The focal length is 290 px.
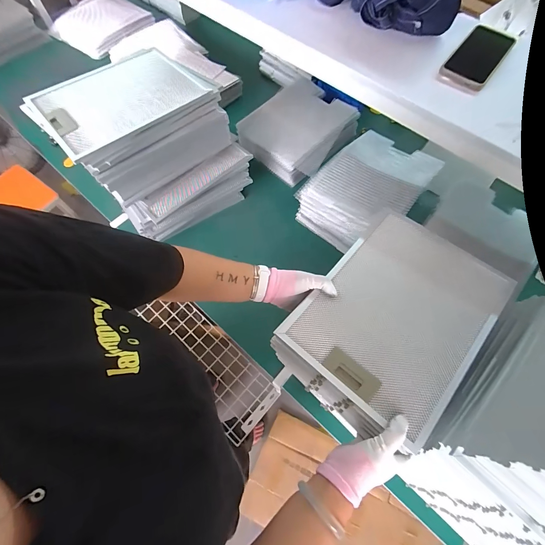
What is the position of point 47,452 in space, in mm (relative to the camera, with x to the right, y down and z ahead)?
(-145, 117, 187)

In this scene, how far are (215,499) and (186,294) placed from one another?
283mm

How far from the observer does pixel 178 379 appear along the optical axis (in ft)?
0.999

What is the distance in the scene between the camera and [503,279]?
493 millimetres

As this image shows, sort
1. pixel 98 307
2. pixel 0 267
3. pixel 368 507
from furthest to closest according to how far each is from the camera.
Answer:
pixel 368 507 → pixel 98 307 → pixel 0 267

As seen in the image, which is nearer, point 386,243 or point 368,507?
point 386,243

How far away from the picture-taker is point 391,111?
0.512 m

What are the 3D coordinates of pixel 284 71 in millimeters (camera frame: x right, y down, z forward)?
(48, -786, 1135)

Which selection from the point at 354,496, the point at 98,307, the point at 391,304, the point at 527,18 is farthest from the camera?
the point at 527,18

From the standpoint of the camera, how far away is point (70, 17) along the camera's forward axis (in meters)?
1.343

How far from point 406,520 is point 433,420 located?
1.176m

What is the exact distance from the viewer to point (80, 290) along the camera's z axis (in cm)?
26.6

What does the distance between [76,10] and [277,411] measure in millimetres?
2031

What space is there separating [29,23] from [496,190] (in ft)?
6.361

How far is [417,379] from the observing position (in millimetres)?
443

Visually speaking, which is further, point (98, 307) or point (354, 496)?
point (354, 496)

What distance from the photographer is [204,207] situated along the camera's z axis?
0.874 meters

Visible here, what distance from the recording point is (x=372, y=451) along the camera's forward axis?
0.383 meters

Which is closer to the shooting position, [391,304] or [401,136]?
[391,304]

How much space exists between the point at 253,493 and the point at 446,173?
1423 millimetres

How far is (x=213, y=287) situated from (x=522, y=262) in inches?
29.11

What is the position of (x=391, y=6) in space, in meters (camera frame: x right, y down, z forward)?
(0.206, -0.461, 0.503)

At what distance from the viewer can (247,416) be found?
86.1 centimetres
